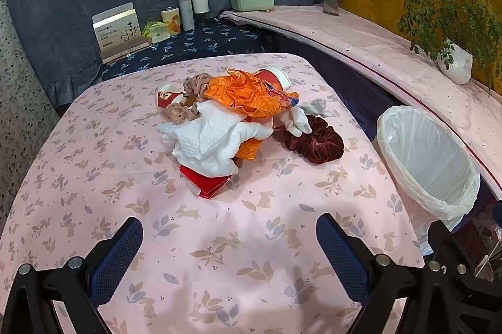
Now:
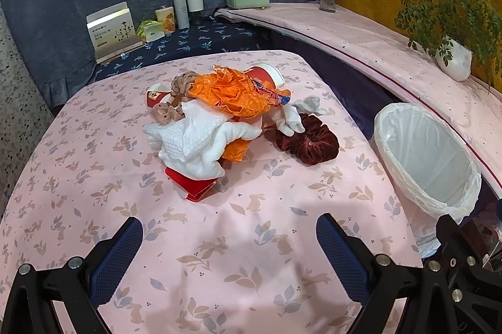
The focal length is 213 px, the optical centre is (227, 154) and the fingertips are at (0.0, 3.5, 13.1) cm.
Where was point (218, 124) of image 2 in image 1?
[233, 123]
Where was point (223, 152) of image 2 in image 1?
[237, 150]
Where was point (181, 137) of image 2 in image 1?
[197, 136]
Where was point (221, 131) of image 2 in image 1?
[236, 130]
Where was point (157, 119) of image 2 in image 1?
[171, 118]
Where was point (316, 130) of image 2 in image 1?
[322, 131]
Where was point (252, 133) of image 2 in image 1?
[264, 132]
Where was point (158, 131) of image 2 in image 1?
[173, 130]
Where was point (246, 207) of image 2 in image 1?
[256, 203]
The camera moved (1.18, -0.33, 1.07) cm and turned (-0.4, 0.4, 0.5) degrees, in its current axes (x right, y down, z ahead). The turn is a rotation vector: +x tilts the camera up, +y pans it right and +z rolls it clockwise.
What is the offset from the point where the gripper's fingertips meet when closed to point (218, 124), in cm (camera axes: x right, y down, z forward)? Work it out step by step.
Same point in image 1: (233, 123)
Lens distortion: small
Corrected for the turn = (233, 123) rotated by (0.4, -0.4, -0.5) degrees = (231, 121)
Parallax in x = 231 - 218 = 13 px
Pixels from centre = 231 - 227 = 4 px
Depth = (focal length × move right - pixels from centre × move ahead) / parallax = (213 × 1.18 - 4 × 1.07) / 13 = (251.34 - 4.28) / 13 = 247.06 / 13 = 19.0 cm
Right of the camera = (x - centre x) × depth / focal length = (218 - 227) × 19.0 / 213 = -0.8 cm
Down from the camera = (y - centre y) × depth / focal length = (124 - 154) × 19.0 / 213 = -2.7 cm
From the fingertips = (right, down, depth) - fingertips = (-0.8, -2.7, 19.0) - (0.0, 3.5, 13.1) = (-0.8, -6.2, 5.9) cm
Between the fingers? no
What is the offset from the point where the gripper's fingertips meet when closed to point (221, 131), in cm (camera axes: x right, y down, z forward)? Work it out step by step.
Same point in image 1: (236, 130)
Lens distortion: small
Corrected for the turn = (236, 130) rotated by (0.4, -0.4, -0.5) degrees = (234, 128)
Parallax in x = 234 - 221 = 13 px
Pixels from centre = 234 - 227 = 7 px
Depth = (focal length × move right - pixels from centre × move ahead) / parallax = (213 × 1.18 - 7 × 1.07) / 13 = (251.34 - 7.49) / 13 = 243.85 / 13 = 18.8 cm
Right of the camera = (x - centre x) × depth / focal length = (221 - 227) × 18.8 / 213 = -0.5 cm
Down from the camera = (y - centre y) × depth / focal length = (131 - 154) × 18.8 / 213 = -2.0 cm
From the fingertips = (right, down, depth) - fingertips = (-0.5, -2.0, 18.8) - (0.0, 3.5, 13.1) = (-0.5, -5.5, 5.7) cm
Between the fingers? no
